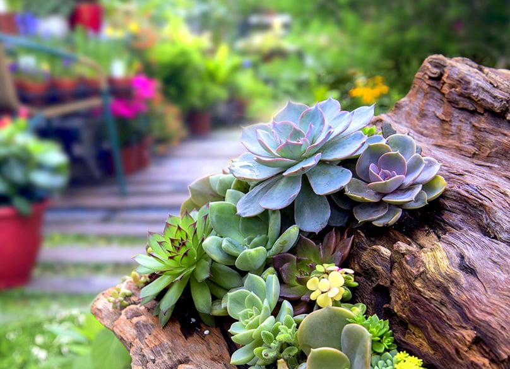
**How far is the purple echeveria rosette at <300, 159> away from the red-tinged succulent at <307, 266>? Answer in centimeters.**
about 8.0 centimetres

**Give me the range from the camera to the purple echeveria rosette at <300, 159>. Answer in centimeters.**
about 58.0 centimetres

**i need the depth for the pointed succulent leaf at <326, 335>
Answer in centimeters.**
about 53.7 centimetres

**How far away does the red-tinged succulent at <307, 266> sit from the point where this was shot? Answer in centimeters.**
about 56.8 centimetres

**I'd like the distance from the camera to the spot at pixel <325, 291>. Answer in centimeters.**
about 54.3 centimetres

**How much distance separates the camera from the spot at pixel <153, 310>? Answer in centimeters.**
about 59.5 centimetres

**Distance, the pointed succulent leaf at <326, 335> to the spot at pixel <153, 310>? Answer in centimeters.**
about 14.1 centimetres

